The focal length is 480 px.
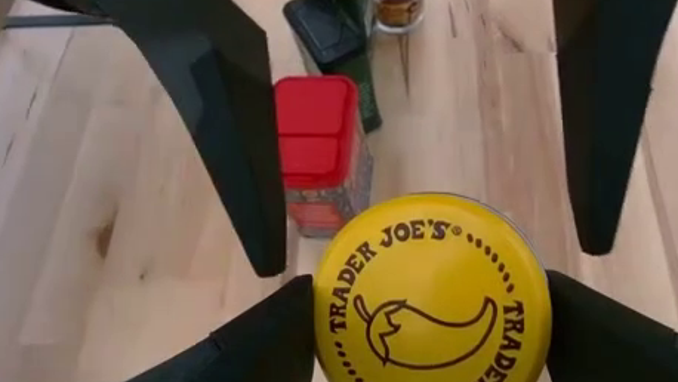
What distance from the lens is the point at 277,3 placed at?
41.5 centimetres

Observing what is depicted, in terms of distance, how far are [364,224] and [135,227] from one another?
0.937 feet

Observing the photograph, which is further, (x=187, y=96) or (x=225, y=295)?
(x=225, y=295)

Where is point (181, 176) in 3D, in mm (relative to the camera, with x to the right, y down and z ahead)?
(-111, -9, 354)

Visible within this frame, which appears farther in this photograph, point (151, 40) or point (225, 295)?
point (225, 295)

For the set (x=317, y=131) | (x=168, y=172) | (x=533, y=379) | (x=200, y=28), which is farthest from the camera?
(x=168, y=172)

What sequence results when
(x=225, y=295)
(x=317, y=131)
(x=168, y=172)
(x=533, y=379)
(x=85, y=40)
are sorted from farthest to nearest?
1. (x=85, y=40)
2. (x=168, y=172)
3. (x=225, y=295)
4. (x=317, y=131)
5. (x=533, y=379)

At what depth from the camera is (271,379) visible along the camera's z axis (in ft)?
0.24

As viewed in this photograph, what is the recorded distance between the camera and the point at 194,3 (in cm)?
10.4

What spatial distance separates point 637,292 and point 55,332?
359mm

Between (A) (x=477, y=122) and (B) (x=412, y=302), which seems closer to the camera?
(B) (x=412, y=302)

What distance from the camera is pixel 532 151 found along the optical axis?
0.31 meters

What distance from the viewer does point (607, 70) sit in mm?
91

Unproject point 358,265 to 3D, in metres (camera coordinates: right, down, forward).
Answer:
(0.004, 0.015, 0.095)

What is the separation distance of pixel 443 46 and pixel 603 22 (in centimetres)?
28.5

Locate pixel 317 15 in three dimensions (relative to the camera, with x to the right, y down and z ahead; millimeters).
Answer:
(-12, -101, 285)

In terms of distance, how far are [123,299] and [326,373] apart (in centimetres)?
26.4

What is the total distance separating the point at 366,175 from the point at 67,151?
0.779ft

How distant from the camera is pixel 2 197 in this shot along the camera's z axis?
1.232ft

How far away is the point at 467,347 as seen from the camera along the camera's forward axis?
3.35 inches

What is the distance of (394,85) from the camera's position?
1.166 feet

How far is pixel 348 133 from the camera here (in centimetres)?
25.0

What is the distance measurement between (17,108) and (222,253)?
0.23 m
